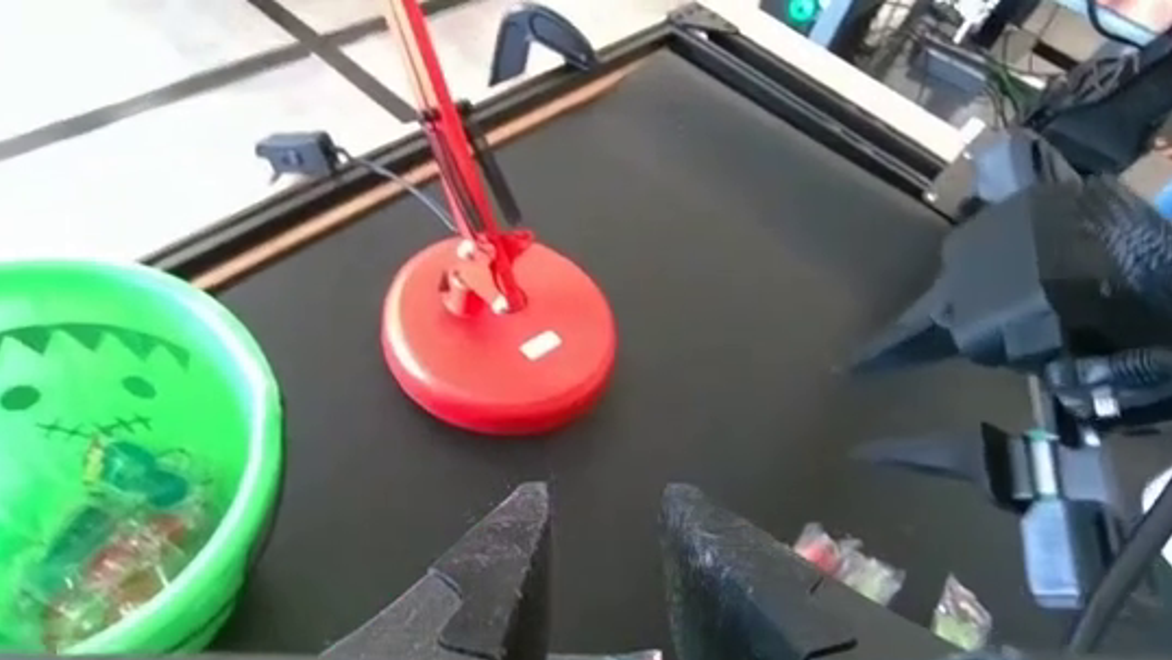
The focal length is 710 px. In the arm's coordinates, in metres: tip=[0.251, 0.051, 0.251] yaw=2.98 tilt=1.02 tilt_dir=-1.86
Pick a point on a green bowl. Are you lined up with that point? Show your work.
Green bowl: pixel (29, 360)
Where the gripper would land, going straight down: below the picture
Offset right in the picture ≈ -0.195 m
Offset up in the picture ≈ 0.136 m
Picture right, in the arm's axes = (cos(yaw), sin(yaw)) = (cos(2.98), sin(2.98)) = (-0.987, 0.161)
Picture up, in the arm's axes = (-sin(yaw), cos(yaw)) = (-0.161, -0.987)
Move = offset right × picture right + offset up × picture up = -0.195 × (-0.987, 0.161) + 0.136 × (-0.161, -0.987) = (0.171, -0.166) m
New position = tip + move = (0.251, 0.051) + (0.171, -0.166) = (0.422, -0.115) m
Distance to move = √(0.171² + (-0.166)²) = 0.238 m
Lined up (within 0.02 m)? 0.238 ≥ 0.02, so no
